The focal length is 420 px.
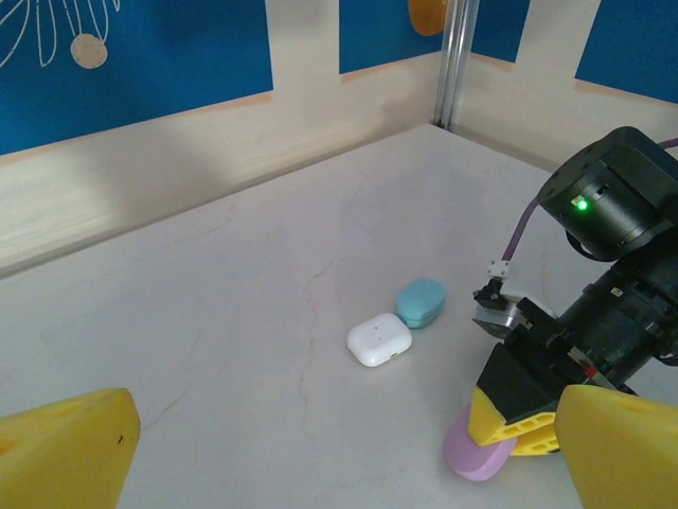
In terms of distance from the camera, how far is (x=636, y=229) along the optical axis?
9.97 inches

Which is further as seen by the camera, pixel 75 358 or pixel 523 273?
pixel 523 273

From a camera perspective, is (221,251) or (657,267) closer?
(657,267)

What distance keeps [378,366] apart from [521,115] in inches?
23.40

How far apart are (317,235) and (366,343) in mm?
201

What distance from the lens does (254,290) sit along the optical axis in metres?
0.470

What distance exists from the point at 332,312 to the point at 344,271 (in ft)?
0.217

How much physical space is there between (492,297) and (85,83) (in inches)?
19.29

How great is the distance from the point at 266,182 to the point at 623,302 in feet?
1.679

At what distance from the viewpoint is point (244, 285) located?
476mm

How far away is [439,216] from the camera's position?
1.910 ft

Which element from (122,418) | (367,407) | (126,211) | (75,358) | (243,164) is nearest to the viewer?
(122,418)

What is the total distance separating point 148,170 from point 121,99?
0.318 ft

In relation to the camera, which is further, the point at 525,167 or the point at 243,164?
the point at 525,167

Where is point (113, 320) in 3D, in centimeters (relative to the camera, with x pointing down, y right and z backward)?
(7.0, -23.8, -43.6)

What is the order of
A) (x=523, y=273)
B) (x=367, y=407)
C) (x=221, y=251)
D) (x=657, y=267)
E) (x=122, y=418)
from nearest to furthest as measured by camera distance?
(x=122, y=418) < (x=657, y=267) < (x=367, y=407) < (x=523, y=273) < (x=221, y=251)

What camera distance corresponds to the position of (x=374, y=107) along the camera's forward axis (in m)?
0.762

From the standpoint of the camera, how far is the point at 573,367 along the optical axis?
259 mm

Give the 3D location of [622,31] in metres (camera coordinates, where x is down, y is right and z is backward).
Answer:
(-0.319, 0.405, -0.591)

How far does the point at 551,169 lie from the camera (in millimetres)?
732

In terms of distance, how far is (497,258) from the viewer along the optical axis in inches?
20.11

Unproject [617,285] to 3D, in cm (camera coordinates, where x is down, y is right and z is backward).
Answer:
(2.1, 18.4, -27.4)

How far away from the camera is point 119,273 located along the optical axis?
0.495 metres
